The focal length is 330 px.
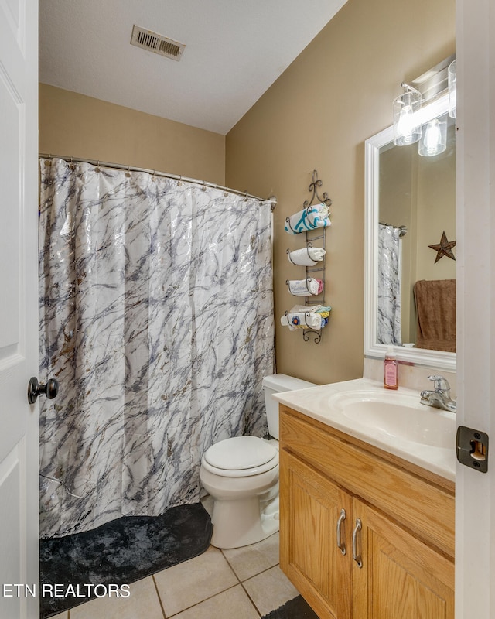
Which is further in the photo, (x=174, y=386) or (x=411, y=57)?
(x=174, y=386)

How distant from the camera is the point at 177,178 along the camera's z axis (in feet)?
6.22

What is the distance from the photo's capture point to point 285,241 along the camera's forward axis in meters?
2.16

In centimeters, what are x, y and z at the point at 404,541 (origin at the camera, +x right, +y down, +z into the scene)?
(40, 60, 84)

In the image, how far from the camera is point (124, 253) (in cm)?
176

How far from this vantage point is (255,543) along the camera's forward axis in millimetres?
1635

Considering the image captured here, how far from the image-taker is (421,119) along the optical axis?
1.31 m

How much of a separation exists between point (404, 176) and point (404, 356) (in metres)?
0.77

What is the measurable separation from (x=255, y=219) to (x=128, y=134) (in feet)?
3.99

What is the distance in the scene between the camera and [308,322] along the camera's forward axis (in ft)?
5.74

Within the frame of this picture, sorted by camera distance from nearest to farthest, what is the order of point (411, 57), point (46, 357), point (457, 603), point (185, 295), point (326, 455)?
point (457, 603)
point (326, 455)
point (411, 57)
point (46, 357)
point (185, 295)

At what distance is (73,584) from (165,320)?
122 cm

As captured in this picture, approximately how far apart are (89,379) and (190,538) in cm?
95

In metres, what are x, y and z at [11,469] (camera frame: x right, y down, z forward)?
(-0.53, 0.36, 0.73)

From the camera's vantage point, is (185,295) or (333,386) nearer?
(333,386)

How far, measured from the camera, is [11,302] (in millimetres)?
736

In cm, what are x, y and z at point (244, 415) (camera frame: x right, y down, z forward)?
(-2, 70, 218)

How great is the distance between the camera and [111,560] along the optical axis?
4.93 ft

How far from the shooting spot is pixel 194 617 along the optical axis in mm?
1247

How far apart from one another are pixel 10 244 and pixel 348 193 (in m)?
1.46

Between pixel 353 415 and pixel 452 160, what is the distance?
1.03 m

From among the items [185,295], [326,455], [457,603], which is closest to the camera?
[457,603]

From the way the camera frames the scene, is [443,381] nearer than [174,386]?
Yes
